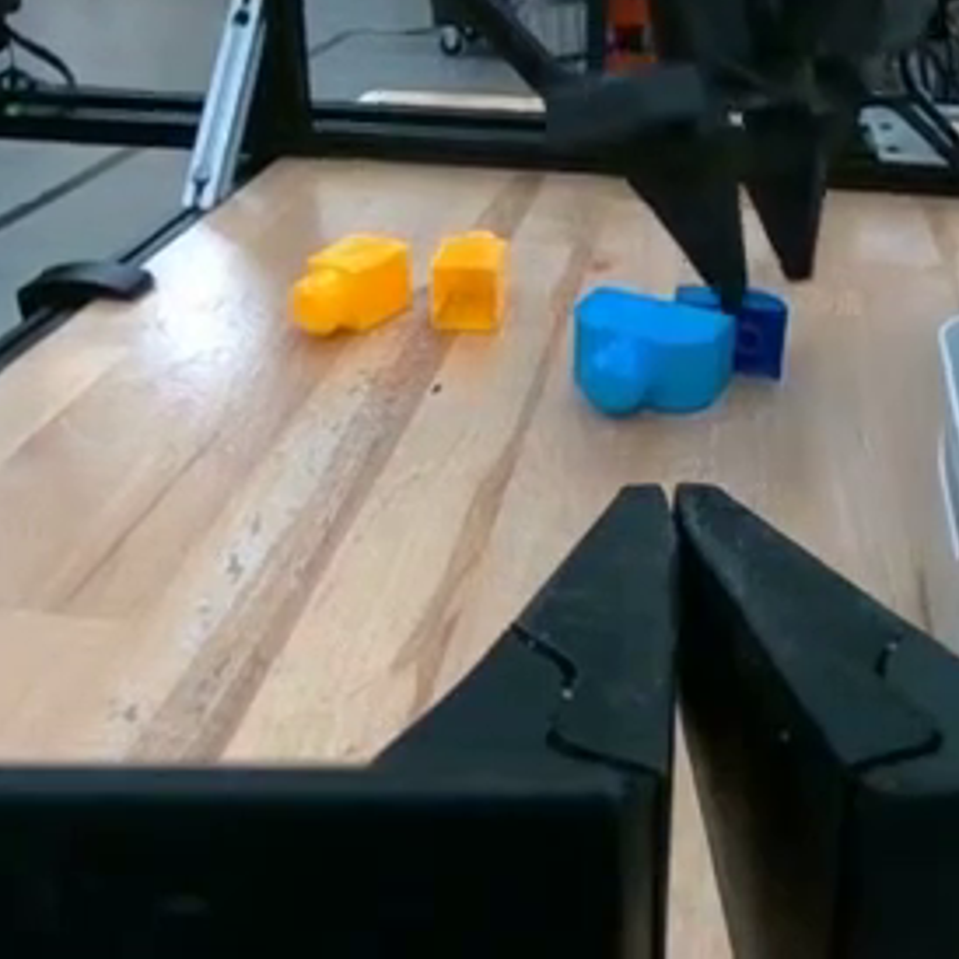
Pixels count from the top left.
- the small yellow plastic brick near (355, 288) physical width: 0.06 meters.
